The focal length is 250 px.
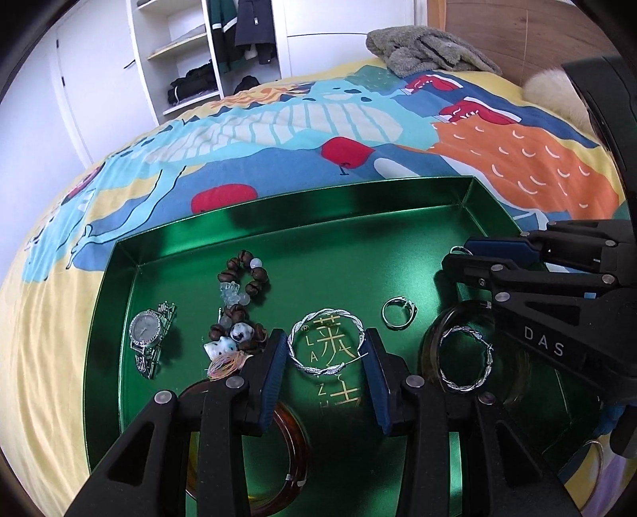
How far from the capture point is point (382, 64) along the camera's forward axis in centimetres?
53.7

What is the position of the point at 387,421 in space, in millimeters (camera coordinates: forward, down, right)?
(64, 47, 20)

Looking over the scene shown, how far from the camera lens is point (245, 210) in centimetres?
15.8

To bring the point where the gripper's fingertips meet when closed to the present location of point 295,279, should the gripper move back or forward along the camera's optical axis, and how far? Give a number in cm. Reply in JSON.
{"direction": "forward", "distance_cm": 2.2}

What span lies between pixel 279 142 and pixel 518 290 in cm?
27.6

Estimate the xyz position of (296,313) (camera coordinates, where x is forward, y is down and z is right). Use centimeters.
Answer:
(13.8, 2.4, -1.6)

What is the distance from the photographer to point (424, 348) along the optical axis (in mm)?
118

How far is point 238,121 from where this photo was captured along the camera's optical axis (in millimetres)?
360

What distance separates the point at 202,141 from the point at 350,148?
25.9 centimetres

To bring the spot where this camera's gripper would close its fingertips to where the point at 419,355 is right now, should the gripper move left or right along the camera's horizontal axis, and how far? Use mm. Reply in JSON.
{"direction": "right", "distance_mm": 51}

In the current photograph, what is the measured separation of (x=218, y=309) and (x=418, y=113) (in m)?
0.411

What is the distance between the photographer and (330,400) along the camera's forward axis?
4.26 inches

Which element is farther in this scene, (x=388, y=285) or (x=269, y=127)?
(x=269, y=127)

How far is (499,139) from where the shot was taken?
222mm

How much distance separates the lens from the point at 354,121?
301 millimetres

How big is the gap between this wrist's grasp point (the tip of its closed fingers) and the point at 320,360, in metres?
0.015

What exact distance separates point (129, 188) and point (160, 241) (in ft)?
0.756

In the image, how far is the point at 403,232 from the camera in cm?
17.1

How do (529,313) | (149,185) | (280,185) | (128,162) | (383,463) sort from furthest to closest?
(128,162)
(149,185)
(280,185)
(383,463)
(529,313)

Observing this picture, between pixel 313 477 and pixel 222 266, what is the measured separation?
0.142m

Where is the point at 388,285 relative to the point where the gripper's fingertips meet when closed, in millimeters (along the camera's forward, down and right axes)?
(15, -26, 39)

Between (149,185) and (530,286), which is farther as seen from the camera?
(149,185)

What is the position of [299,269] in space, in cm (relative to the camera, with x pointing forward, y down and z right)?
(15.7, -0.1, -1.5)

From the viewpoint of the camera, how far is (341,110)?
343mm

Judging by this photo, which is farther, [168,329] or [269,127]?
[269,127]

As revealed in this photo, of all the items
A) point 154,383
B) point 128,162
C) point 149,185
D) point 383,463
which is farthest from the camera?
point 128,162

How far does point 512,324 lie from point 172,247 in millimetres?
213
